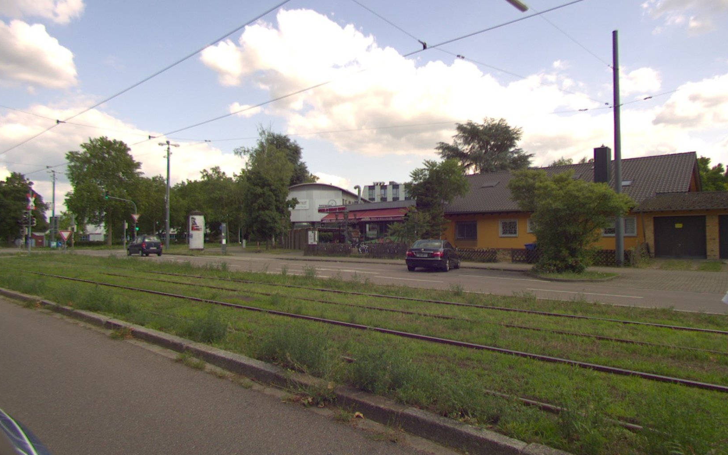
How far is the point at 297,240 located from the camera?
4992 cm

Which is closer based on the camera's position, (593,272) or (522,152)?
(593,272)

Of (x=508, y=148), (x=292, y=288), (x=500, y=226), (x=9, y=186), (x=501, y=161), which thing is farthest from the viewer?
(x=9, y=186)

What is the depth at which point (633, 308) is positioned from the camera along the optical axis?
26.9 feet

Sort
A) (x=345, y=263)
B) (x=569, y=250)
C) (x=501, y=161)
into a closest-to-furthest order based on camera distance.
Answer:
(x=569, y=250) < (x=345, y=263) < (x=501, y=161)

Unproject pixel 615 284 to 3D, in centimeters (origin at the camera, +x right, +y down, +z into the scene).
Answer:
(847, 187, 1461)

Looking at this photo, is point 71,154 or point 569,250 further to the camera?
point 71,154

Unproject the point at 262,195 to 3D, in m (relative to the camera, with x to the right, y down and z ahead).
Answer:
(-9.82, -3.08, 43.35)

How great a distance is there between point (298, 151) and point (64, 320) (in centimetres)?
6949

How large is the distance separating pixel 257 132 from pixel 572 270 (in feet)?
133

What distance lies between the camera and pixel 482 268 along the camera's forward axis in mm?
22747

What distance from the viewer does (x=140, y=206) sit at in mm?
77442

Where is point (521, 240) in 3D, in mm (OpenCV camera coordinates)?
(11533, 937, 32008)

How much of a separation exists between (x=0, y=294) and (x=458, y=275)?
48.0 ft

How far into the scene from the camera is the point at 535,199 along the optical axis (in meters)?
19.3

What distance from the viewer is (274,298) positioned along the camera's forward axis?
1044 cm

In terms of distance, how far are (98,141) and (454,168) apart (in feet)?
225

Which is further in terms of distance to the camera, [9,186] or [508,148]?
[9,186]

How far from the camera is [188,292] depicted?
1209 cm

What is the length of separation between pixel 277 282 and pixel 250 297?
306 cm

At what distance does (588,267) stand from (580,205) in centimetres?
269

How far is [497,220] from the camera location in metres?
33.3

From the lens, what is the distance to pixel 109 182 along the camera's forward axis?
76221mm
